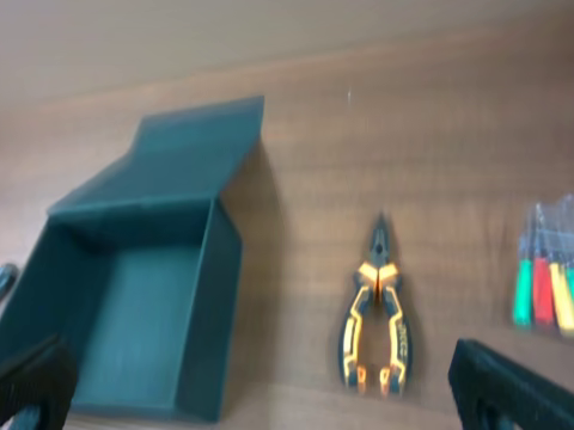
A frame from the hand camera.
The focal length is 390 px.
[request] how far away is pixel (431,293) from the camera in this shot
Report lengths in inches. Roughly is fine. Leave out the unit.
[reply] 14
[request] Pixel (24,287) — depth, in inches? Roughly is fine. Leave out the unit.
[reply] 14
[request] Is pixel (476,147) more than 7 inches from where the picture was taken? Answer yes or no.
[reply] Yes.
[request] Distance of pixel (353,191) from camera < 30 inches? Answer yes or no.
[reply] Yes.
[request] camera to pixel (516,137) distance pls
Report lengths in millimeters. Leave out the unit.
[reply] 415
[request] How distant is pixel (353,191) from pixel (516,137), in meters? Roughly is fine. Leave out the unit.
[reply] 0.18
